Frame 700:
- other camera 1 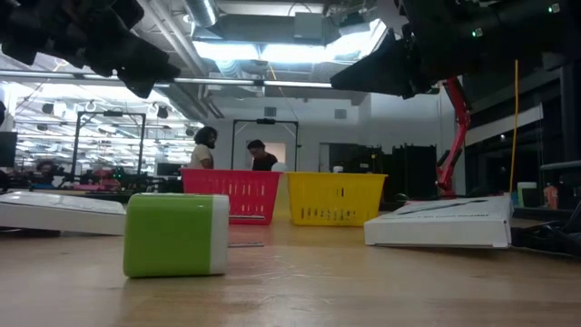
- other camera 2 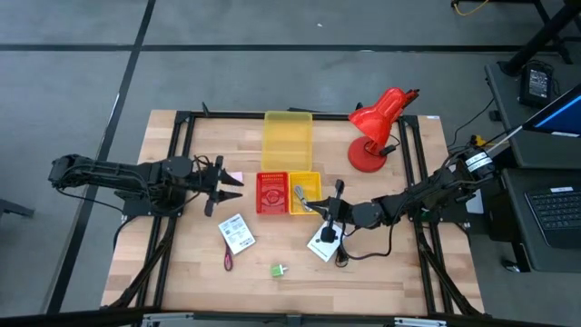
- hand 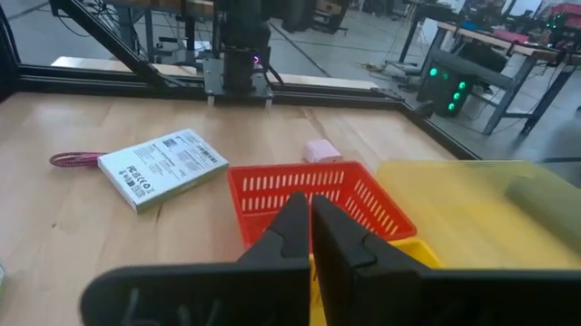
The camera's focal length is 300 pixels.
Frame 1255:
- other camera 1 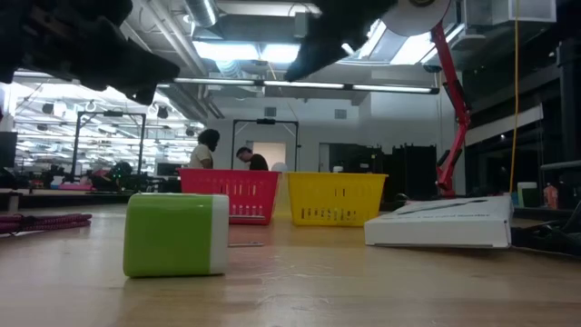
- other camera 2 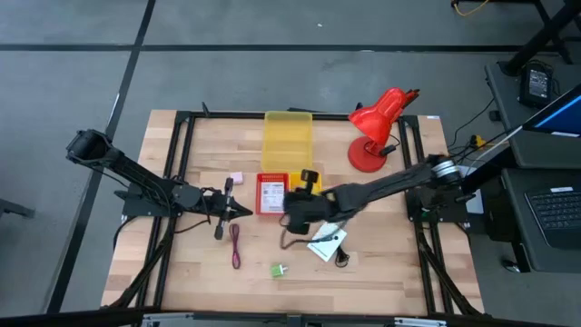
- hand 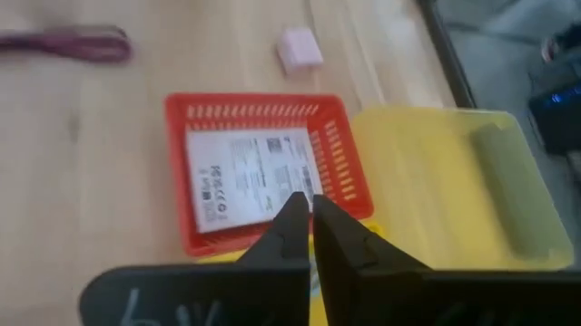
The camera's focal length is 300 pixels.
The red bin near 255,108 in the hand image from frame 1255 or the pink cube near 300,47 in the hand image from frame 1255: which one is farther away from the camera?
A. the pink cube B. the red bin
A.
